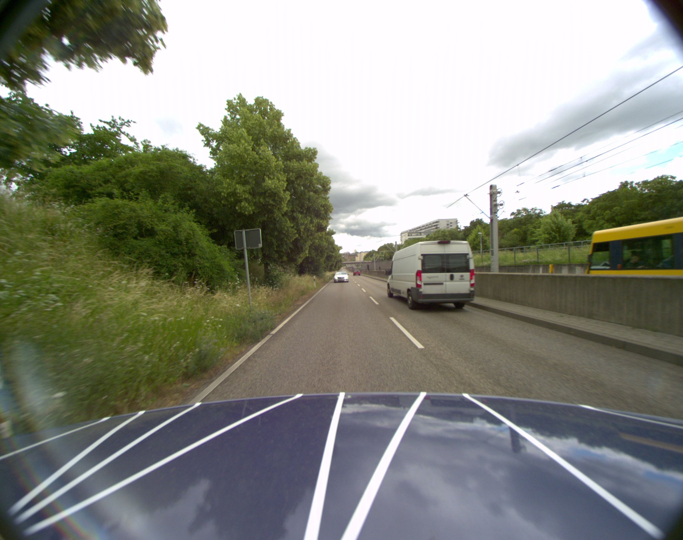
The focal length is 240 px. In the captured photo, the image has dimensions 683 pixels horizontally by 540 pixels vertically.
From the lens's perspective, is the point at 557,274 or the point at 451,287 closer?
the point at 451,287

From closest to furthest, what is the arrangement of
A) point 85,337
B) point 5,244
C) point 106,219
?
point 85,337 → point 5,244 → point 106,219

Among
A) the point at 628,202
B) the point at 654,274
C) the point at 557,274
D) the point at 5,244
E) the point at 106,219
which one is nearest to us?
the point at 5,244

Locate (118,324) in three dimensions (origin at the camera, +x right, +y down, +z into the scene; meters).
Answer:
(-4.08, 0.94, 4.36)

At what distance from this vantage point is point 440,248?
6.73m

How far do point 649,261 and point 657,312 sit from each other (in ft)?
21.7

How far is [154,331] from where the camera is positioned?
14.2 feet

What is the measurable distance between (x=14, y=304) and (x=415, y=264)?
9.05 meters

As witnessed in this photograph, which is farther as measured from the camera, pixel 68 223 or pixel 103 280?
pixel 68 223

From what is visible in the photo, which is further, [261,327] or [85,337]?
[261,327]

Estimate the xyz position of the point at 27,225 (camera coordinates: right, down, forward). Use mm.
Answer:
(-8058, -1196, 6137)

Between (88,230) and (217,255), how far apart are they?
3.56m

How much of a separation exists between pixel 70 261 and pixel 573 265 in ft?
77.6

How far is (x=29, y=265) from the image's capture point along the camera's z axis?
476 centimetres

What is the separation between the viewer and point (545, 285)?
696cm

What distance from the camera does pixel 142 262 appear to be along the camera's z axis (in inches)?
300

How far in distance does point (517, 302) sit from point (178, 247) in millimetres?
11825

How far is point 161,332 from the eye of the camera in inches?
170

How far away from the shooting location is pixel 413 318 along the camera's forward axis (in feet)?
26.9

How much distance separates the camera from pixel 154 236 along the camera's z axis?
854 cm

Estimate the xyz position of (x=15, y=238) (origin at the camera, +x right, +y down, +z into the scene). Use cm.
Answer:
(-762, -80, 559)

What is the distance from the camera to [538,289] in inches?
283

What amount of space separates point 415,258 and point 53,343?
27.1 ft
